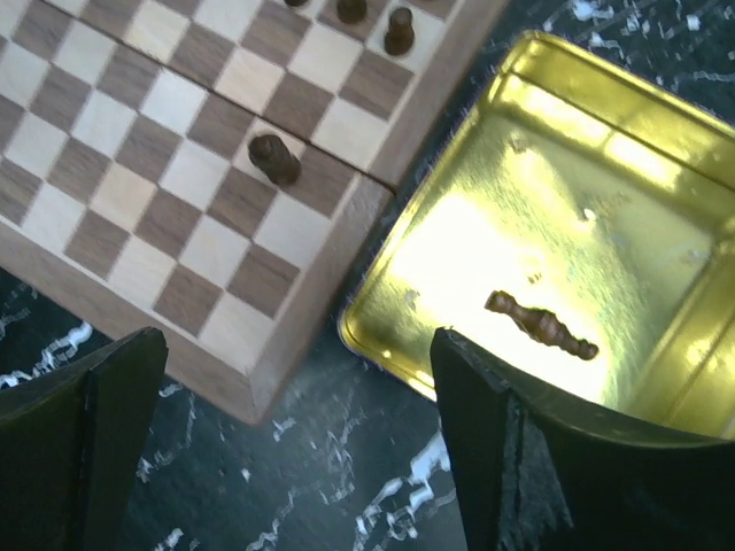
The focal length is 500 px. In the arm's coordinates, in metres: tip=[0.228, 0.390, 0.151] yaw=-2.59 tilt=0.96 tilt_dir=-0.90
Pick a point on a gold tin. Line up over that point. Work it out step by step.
Gold tin: pixel (546, 229)
Going straight down, the gripper lands at: (341, 329)
Gap right in the picture ≈ 0.110 m
Gap up in the picture ≈ 0.053 m
Picture right, in the arm's axes = (cos(yaw), sin(yaw)) = (cos(-2.59), sin(-2.59)) = (-0.852, -0.524)
Picture up, in the arm's axes = (-sin(yaw), cos(yaw)) = (0.524, -0.852)
Move = gap right × picture right + gap up × picture up = 0.110 × (-0.852, -0.524) + 0.053 × (0.524, -0.852) = (-0.066, -0.103) m
Target = tip + move = (0.228, 0.390) + (-0.066, -0.103) = (0.162, 0.287) m
Length of the move = √((-0.066)² + (-0.103)²) = 0.122 m
Lined up already (within 0.02 m)? 0.122 ≥ 0.02, so no
